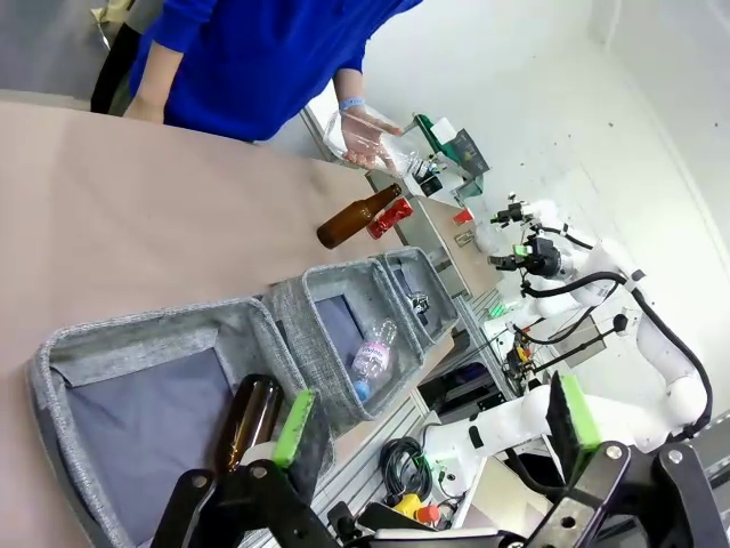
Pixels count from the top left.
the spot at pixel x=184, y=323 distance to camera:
42.7 cm
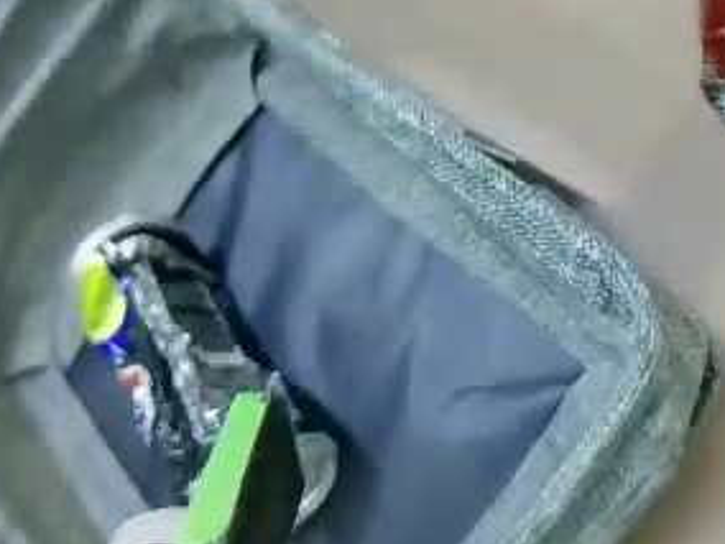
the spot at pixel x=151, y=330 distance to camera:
33.4 cm
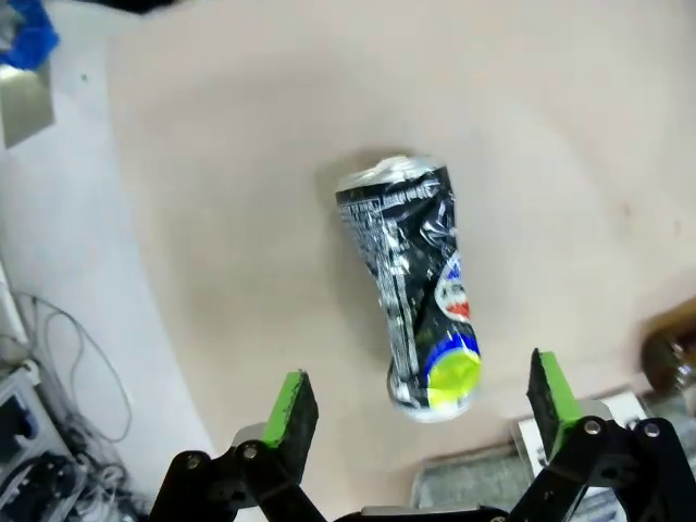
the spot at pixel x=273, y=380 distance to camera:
25.3 cm
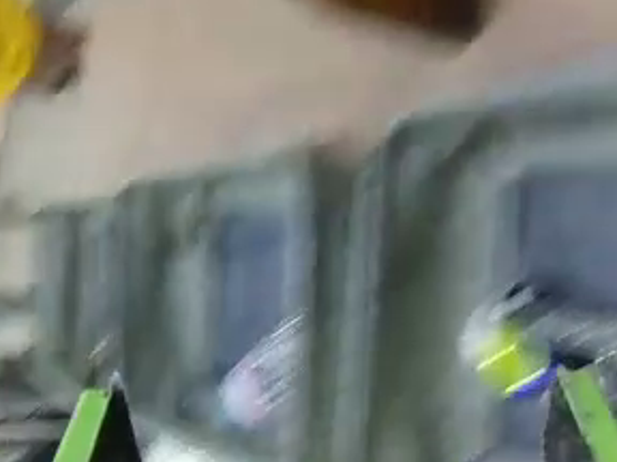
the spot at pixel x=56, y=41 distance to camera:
230.1 cm
